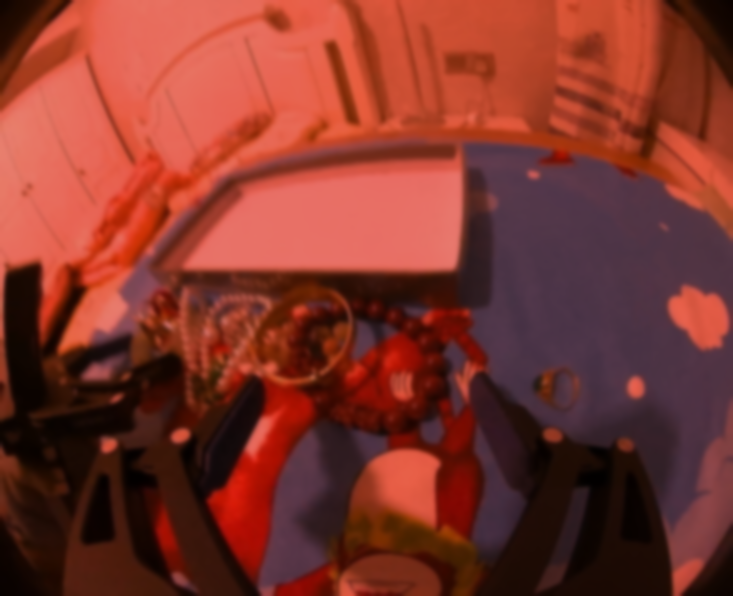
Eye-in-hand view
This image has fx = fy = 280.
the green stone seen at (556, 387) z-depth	4.4 inches
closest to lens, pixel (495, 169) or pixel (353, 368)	pixel (353, 368)
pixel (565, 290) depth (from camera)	5.7 inches
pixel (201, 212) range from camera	11.3 inches
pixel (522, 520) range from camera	1.6 inches
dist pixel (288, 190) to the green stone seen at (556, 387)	12.4 inches
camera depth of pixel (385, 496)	4.1 inches
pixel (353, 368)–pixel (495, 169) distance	9.3 inches
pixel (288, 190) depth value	11.9 inches
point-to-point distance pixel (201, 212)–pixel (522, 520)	14.8 inches
